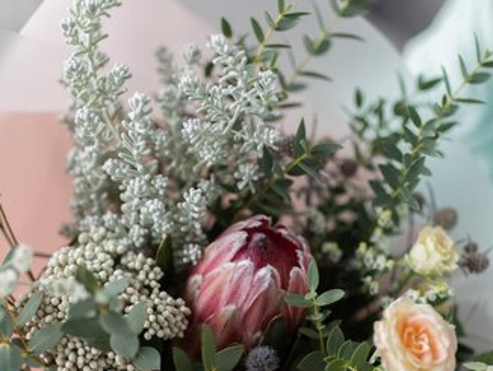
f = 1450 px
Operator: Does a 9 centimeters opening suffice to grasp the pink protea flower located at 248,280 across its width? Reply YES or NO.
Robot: YES
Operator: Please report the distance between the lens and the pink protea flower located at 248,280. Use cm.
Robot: 80.0 centimeters.
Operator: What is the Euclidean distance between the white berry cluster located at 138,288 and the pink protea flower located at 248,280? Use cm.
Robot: The distance is about 6.1 centimeters.
